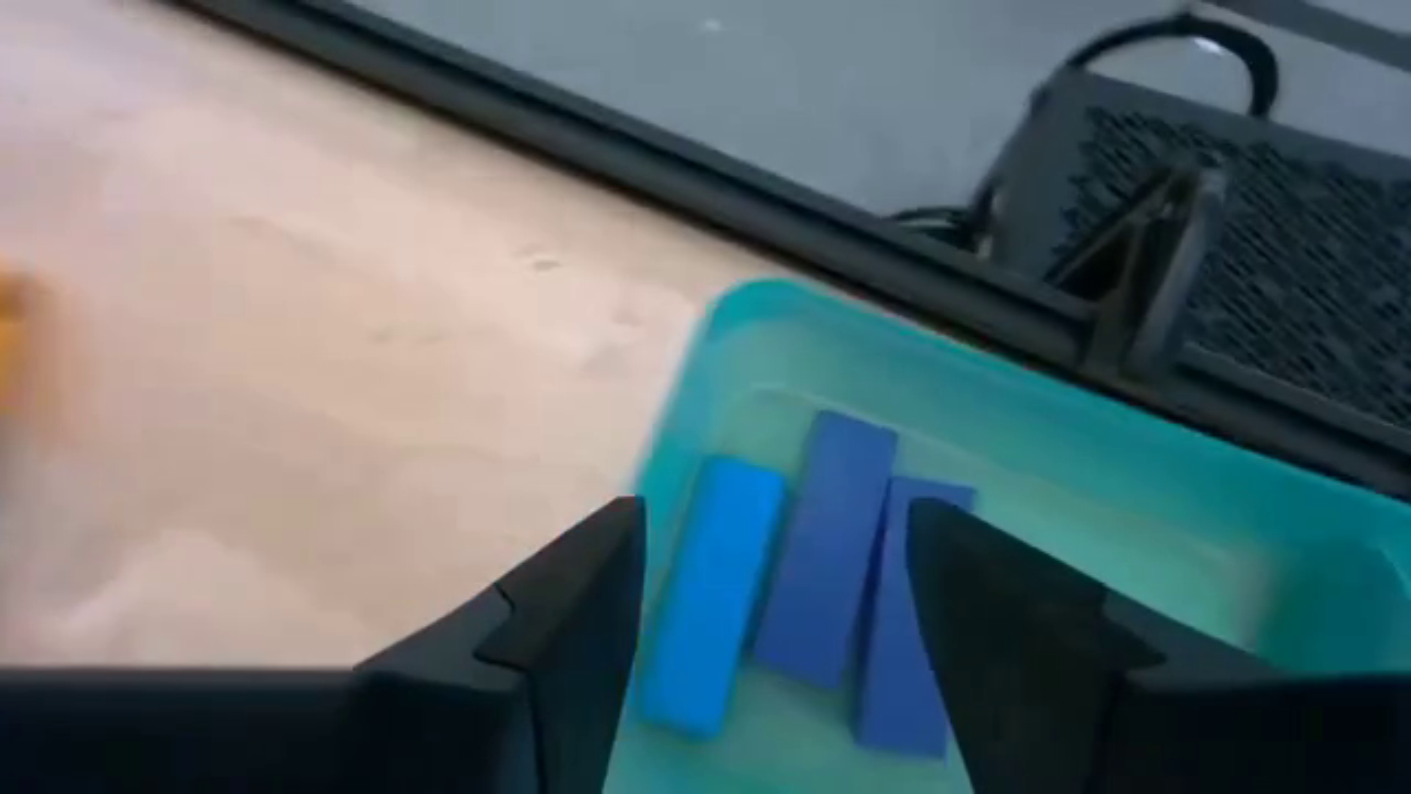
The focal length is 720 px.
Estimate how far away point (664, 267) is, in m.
0.238
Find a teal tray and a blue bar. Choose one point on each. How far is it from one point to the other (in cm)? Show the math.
Teal tray: at (1246, 543), depth ≈ 21.3 cm
Blue bar: at (722, 554), depth ≈ 20.3 cm
Offset across the image ≈ 15.8 cm
Depth offset = 21.3 - 20.3 = 1.0 cm
Straight-line distance = sqrt(offset across the image^2 + depth offset^2) = sqrt(15.8^2 + 1.0^2) = 15.8 cm
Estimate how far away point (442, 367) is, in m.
0.232
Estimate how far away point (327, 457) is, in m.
0.226
